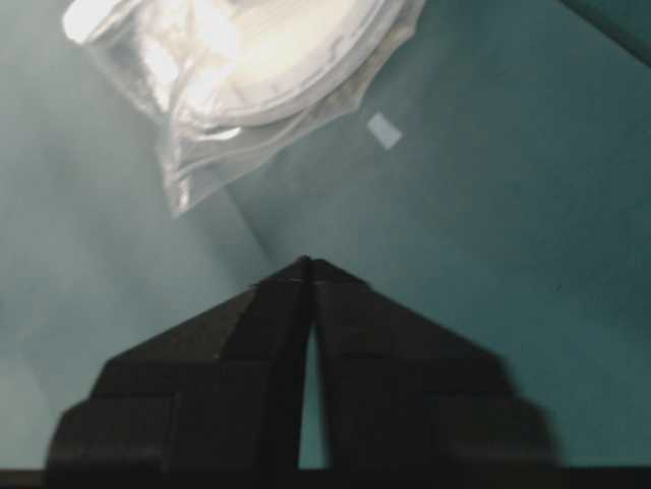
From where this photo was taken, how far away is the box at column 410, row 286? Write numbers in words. Not in view
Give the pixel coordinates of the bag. column 194, row 164
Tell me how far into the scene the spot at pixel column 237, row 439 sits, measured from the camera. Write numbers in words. Nine centimetres
